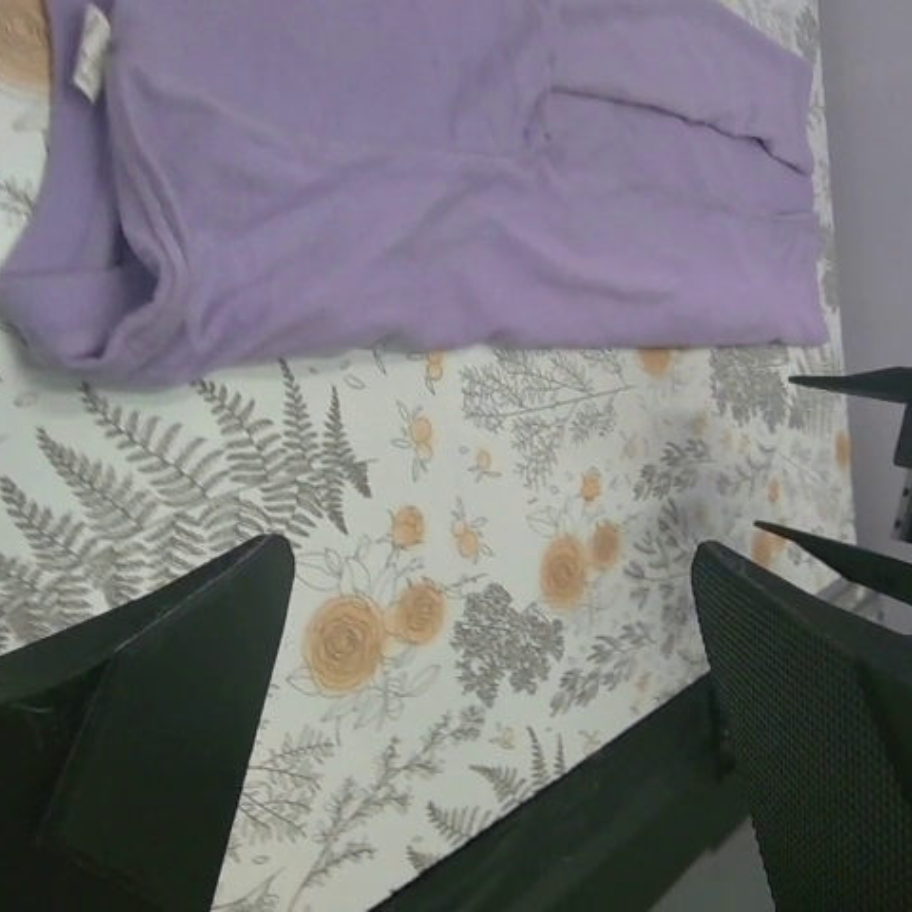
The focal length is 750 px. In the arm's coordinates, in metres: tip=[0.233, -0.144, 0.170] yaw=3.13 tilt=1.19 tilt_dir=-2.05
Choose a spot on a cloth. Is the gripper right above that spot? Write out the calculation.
Cloth: pixel (289, 179)
Where the gripper would land: (159, 545)
Gap right in the image ≈ 0.035 m
Gap up in the image ≈ 0.136 m
Image right, in the arm's axes = (cos(yaw), sin(yaw)) = (cos(3.13), sin(3.13)) = (-1.000, 0.012)
Image up, in the arm's axes = (-sin(yaw), cos(yaw)) = (-0.012, -1.000)
Move = gap right × image right + gap up × image up = 0.035 × (-1.000, 0.012) + 0.136 × (-0.012, -1.000) = (-0.037, -0.136) m
New position = tip + move = (0.233, -0.144) + (-0.037, -0.136) = (0.196, -0.280) m
Length of the move = √((-0.037)² + (-0.136)²) = 0.141 m
Lined up (within 0.02 m)? 0.141 ≥ 0.02, so no
